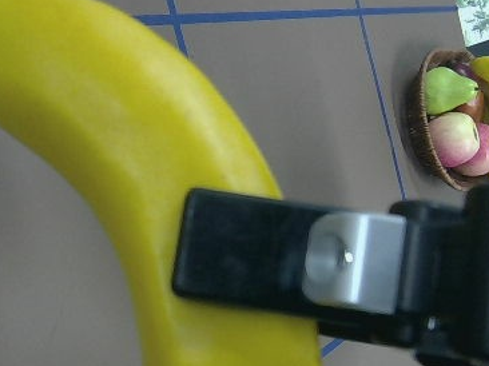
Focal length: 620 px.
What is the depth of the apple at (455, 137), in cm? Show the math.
True size ≈ 8.3 cm
Edges: (446, 112), (464, 162)
Apparent size = √((464 - 446)² + (162 - 112)²) = 53 px
Distance from the camera = focal length × true size / apparent size = 620 × 8.3 / 53 = 97.1 cm
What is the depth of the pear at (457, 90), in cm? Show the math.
True size ≈ 7.7 cm
Edges: (425, 90), (477, 90)
Apparent size = 477 - 425 = 52 px
Distance from the camera = focal length × true size / apparent size = 620 × 7.7 / 52 = 91.8 cm
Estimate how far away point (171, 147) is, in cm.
14.8
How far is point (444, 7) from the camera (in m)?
1.110
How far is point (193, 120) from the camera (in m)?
0.151
